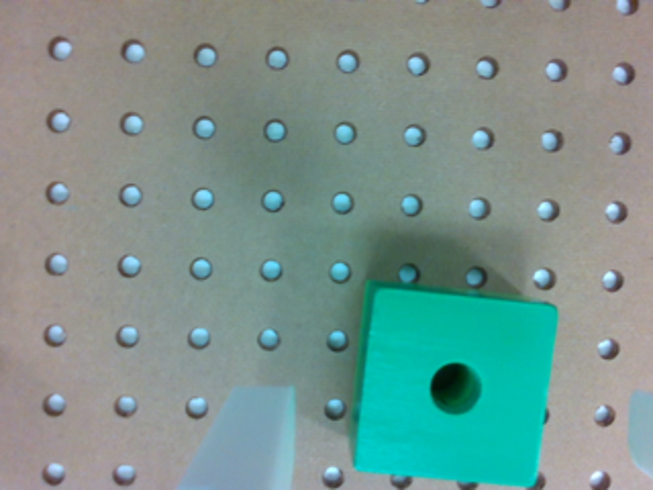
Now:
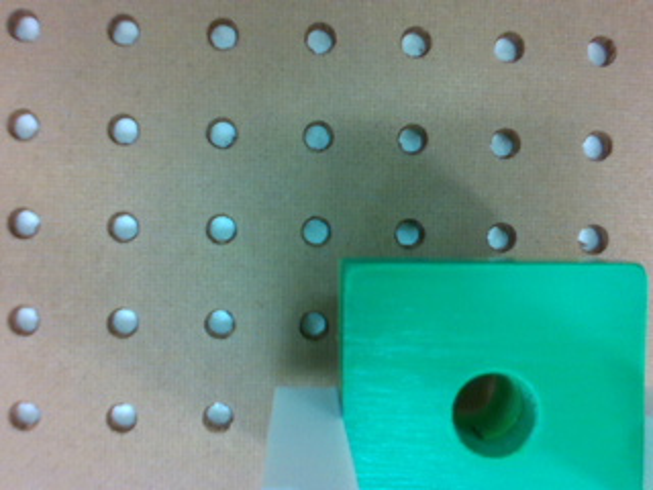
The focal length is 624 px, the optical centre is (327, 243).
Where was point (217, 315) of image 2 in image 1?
[266, 333]
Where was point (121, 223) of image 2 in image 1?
[198, 265]
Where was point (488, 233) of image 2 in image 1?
[467, 274]
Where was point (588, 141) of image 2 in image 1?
[542, 206]
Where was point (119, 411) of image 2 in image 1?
[194, 402]
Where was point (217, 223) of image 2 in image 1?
[267, 265]
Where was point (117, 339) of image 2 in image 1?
[194, 350]
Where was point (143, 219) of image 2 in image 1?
[215, 263]
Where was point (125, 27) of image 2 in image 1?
[202, 123]
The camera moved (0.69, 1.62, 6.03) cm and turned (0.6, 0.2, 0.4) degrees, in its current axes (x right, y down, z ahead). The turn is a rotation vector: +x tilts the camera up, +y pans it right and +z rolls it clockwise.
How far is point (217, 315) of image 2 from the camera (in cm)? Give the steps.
Match in image 1: (266, 333)
Lens distortion: small
Without the rotation = (266, 333) rotated by (-0.6, -0.2, -0.4) degrees = (264, 340)
Shift in x = 264 − 217 = 47 px
Pixels from centre = 264 − 327 = -63 px
Depth = (focal length × move right − pixels from centre × move ahead) / shift = (624 × 0.69 − (-63) × 6.03) / 47 = (430.56 − (-379.89)) / 47 = 810.45 / 47 = 17.2 cm
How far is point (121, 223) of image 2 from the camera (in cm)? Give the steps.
Match in image 1: (198, 265)
Lens distortion: small
Without the rotation = (198, 265) rotated by (-0.6, -0.2, -0.4) degrees = (196, 272)
Shift in x = 196 − 121 = 75 px
Pixels from centre = 196 − 327 = -131 px
Depth = (focal length × move right − pixels from centre × move ahead) / shift = (624 × 0.69 − (-131) × 6.03) / 75 = (430.56 − (-789.93)) / 75 = 1220.49 / 75 = 16.3 cm
